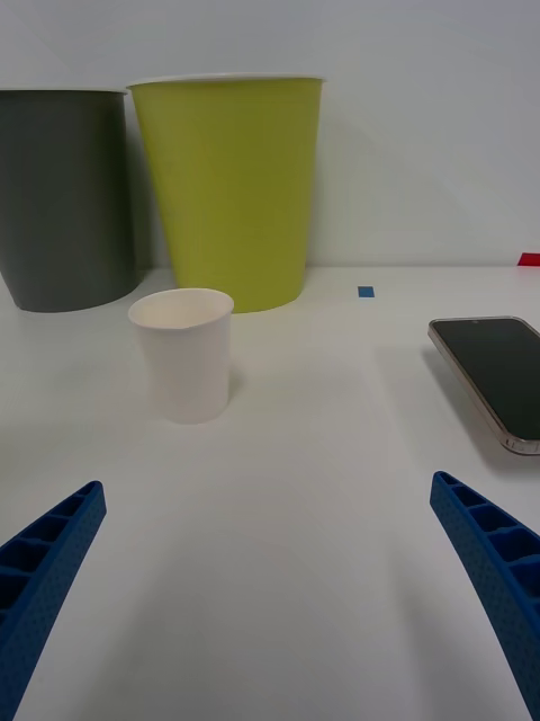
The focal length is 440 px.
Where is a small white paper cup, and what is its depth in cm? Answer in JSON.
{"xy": [186, 355], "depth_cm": 28.8}
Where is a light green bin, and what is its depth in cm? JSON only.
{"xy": [230, 193], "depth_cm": 43.3}
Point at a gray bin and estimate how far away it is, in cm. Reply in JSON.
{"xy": [62, 203], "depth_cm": 46.4}
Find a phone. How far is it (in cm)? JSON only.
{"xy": [494, 372], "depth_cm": 30.1}
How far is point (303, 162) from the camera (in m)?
0.453
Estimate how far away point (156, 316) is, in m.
0.324
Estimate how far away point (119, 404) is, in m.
0.349
